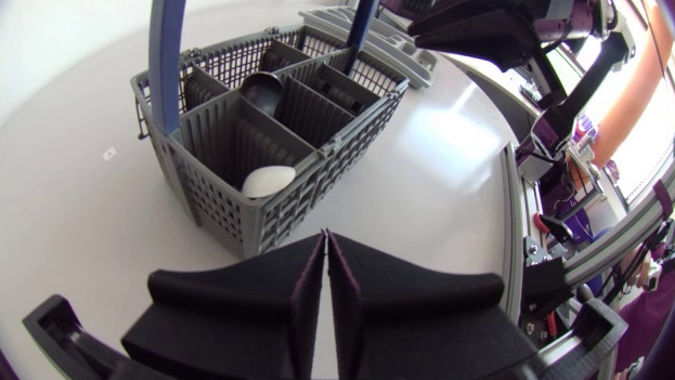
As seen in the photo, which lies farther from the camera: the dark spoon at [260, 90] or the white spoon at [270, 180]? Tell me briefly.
The dark spoon is the farther one.
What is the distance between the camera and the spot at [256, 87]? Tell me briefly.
6.0 inches.
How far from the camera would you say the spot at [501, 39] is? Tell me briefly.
About 4.7 inches from the camera.
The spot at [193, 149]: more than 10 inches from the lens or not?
No.
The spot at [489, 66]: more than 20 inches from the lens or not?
Yes.
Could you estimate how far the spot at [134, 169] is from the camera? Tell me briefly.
Maybe 7.9 inches.
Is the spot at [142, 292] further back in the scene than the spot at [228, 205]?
Yes.
